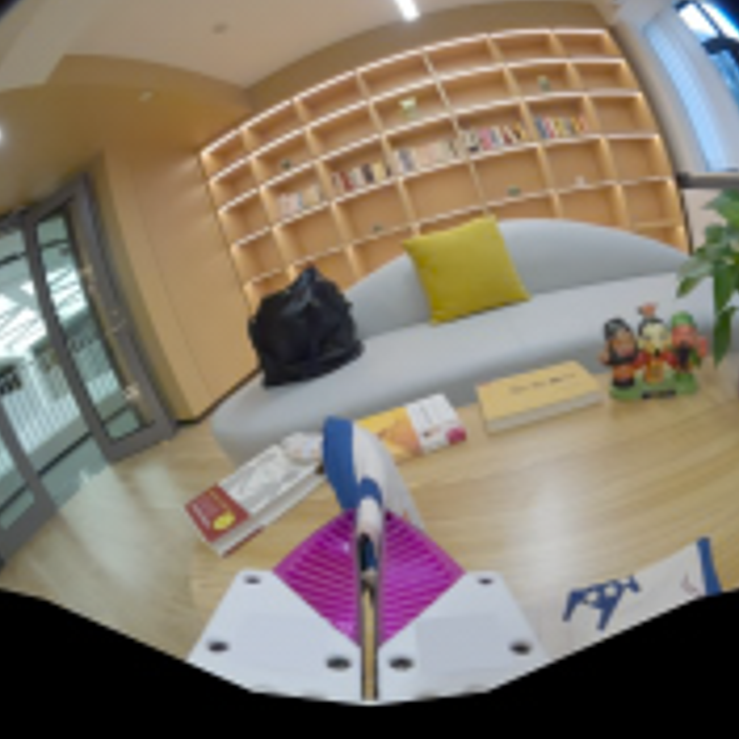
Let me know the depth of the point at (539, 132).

2.20 m

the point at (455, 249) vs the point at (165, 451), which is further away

the point at (165, 451)

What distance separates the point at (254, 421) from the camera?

1.09 m

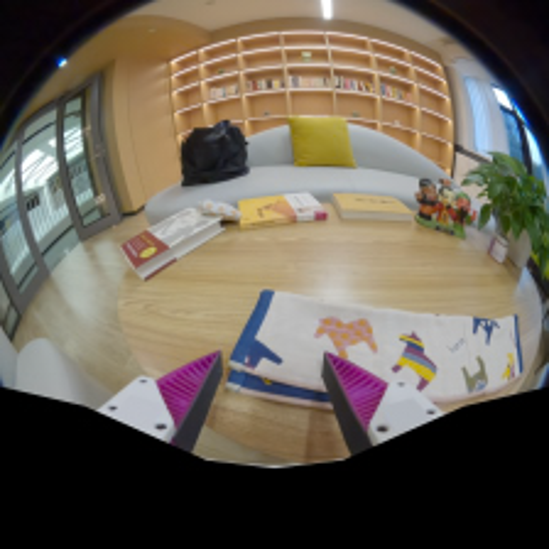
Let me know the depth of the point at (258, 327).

0.25 m

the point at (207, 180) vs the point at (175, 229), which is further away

the point at (207, 180)

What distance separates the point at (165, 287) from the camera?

0.33 m

